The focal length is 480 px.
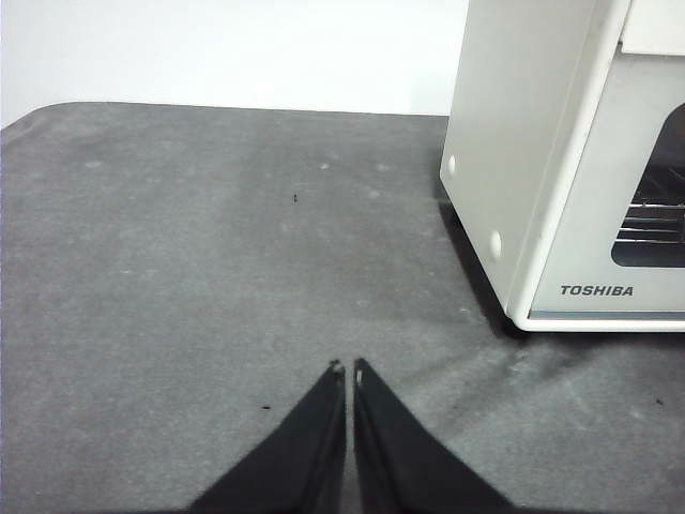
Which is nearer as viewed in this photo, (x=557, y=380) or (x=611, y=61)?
(x=611, y=61)

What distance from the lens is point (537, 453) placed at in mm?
242

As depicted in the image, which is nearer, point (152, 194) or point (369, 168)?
point (152, 194)

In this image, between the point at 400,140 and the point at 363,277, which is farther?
the point at 400,140

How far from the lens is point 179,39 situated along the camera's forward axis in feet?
2.086

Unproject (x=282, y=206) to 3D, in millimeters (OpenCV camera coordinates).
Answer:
(-63, -48, 448)

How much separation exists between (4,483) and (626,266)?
12.51 inches

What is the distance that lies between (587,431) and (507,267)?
9.5cm

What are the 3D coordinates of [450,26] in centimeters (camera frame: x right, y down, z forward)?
(13.2, -30.7, 64.7)

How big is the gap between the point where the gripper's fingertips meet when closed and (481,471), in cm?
14.4

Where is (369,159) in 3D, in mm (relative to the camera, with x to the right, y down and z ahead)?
(22, -113, 557)

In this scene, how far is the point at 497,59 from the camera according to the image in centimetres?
30.3

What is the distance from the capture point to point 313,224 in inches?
16.63

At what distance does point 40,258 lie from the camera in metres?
0.357

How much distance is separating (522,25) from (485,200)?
0.106 metres

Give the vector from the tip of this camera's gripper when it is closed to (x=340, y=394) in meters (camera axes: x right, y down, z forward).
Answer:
(-0.003, -0.001, -0.023)

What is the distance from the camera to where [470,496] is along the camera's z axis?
6.7 centimetres

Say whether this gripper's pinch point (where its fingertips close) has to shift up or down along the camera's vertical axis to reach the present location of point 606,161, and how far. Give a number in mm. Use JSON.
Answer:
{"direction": "up", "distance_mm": 74}

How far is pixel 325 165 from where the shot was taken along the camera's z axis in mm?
536

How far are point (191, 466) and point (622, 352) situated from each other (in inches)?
10.22

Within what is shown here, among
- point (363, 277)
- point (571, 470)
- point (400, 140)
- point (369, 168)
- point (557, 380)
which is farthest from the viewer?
point (400, 140)

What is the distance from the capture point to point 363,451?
93mm

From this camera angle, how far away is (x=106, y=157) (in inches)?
20.35

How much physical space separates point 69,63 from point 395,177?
47.0cm

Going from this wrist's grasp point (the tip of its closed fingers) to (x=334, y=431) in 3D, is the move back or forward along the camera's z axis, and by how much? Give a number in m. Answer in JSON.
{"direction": "back", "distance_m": 0.035}

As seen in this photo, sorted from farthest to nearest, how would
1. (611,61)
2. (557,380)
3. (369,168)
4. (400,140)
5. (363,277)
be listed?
1. (400,140)
2. (369,168)
3. (363,277)
4. (557,380)
5. (611,61)

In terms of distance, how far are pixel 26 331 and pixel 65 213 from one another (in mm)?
154
